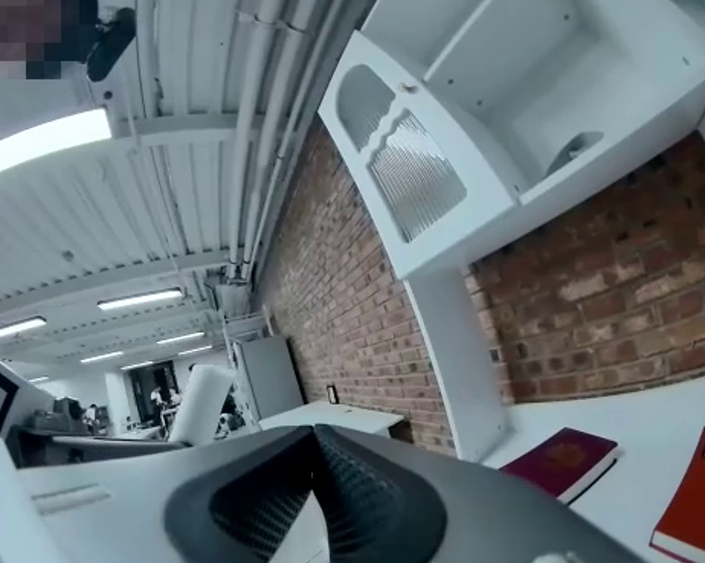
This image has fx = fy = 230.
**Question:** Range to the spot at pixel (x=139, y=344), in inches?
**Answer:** It's roughly 136.9 in from the lens.

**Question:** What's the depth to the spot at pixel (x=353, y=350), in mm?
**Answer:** About 1309 mm.

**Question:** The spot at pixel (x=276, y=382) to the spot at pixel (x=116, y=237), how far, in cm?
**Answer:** It's about 227.6 cm.

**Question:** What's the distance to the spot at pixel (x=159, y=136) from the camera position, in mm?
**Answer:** 1022 mm from the camera.

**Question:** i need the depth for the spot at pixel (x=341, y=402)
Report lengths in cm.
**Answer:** It's 152.2 cm away.

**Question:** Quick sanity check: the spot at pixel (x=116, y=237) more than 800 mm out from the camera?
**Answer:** Yep.

